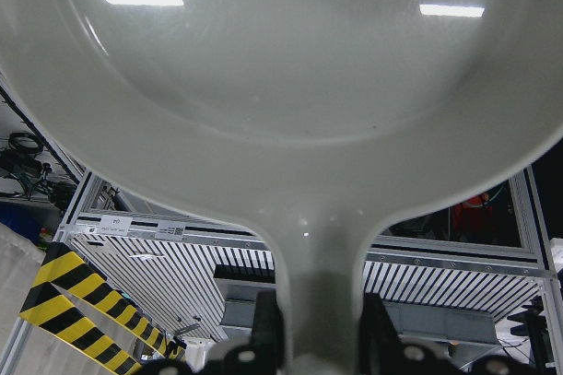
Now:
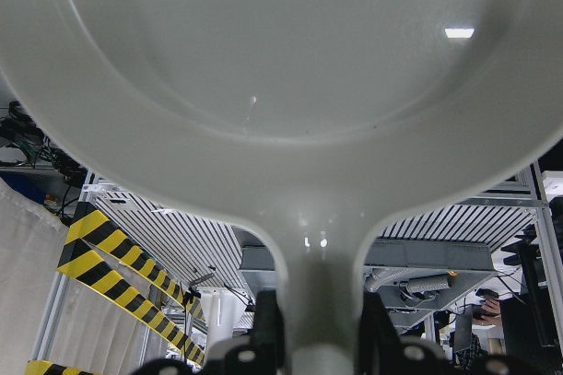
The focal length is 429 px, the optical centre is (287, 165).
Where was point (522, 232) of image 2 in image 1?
[530, 302]
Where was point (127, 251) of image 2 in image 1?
[104, 297]
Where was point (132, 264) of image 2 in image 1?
[108, 311]
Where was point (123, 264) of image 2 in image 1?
[97, 311]
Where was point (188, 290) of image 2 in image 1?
[173, 340]
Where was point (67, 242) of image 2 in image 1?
[34, 286]
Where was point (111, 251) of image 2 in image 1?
[85, 297]
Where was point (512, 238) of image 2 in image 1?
[518, 308]
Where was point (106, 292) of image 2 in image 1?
[74, 341]
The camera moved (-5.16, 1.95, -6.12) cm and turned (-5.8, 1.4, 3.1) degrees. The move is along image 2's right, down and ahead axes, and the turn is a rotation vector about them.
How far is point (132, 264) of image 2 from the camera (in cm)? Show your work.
Match in image 1: (108, 311)
Lens distortion: small
Corrected for the turn = (108, 311) rotated by (5.8, -1.4, -3.1) degrees = (108, 275)
Parallax in x = 108 - 132 = -24 px
Pixels from centre = 108 - 287 = -179 px
Depth = (focal length * move right - pixels from centre * move ahead) / parallax = (429 * (-5.16) - (-179) * (-6.12)) / (-24) = (-2213.64 - 1095.48) / (-24) = -3309.12 / (-24) = 137.9 cm
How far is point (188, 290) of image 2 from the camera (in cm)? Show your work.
Match in image 1: (173, 340)
Lens distortion: small
Corrected for the turn = (173, 340) rotated by (5.8, -1.4, -3.1) degrees = (174, 298)
Parallax in x = 174 - 188 = -14 px
Pixels from centre = 174 - 287 = -113 px
Depth = (focal length * move right - pixels from centre * move ahead) / parallax = (429 * (-5.16) - (-113) * (-6.12)) / (-14) = (-2213.64 - 691.56) / (-14) = -2905.2 / (-14) = 207.5 cm
